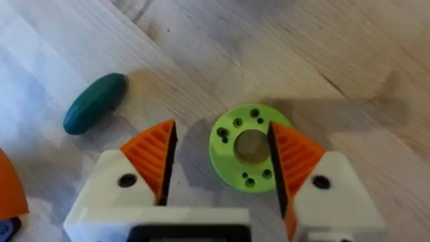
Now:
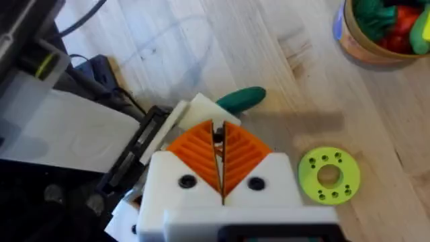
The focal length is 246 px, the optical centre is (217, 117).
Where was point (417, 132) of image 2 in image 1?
[340, 37]
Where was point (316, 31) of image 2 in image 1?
out of view
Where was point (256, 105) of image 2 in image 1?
[123, 100]
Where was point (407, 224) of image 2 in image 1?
[388, 172]
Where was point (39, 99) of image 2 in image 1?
out of view
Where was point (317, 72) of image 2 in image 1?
[176, 20]
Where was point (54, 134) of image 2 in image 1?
out of view
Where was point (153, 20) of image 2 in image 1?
out of view
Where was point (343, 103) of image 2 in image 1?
[227, 45]
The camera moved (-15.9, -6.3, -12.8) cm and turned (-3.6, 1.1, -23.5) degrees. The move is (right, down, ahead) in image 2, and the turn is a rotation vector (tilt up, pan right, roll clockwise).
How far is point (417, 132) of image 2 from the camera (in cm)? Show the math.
In image 1: (340, 37)
Lens distortion: small
Without the rotation = (340, 37) rotated by (3.6, -1.1, 23.5) degrees = (361, 77)
Parallax in x = 361 − 417 = -56 px
Pixels from centre = 361 − 217 = 144 px
Depth = (focal length × move right − pixels from centre × move ahead) ÷ parallax = (246 × (-15.9) − 144 × (-12.8)) ÷ (-56) = (-3911.4 − (-1843.2)) ÷ (-56) = -2068.2 ÷ (-56) = 36.9 cm
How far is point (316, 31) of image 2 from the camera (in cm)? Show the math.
In image 1: out of view, so can't triangulate
Estimated depth ≈ 39.3 cm
